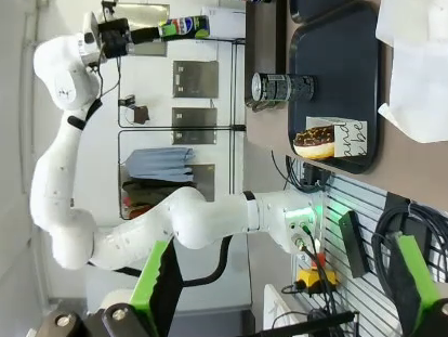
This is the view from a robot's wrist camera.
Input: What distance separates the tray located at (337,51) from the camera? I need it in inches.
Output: Relative to the camera, the tray located at (337,51) sits at a depth of 25.9 inches.
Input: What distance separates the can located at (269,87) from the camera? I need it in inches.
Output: Relative to the camera, the can located at (269,87) sits at a depth of 27.8 inches.
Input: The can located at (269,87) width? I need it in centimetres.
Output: The breadth of the can located at (269,87) is about 4.9 centimetres.
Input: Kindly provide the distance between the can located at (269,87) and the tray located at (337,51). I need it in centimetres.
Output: As the crow flies, the can located at (269,87) to the tray located at (337,51) is 13.8 centimetres.
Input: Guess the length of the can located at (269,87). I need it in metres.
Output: Physically, the can located at (269,87) is about 0.124 metres in length.
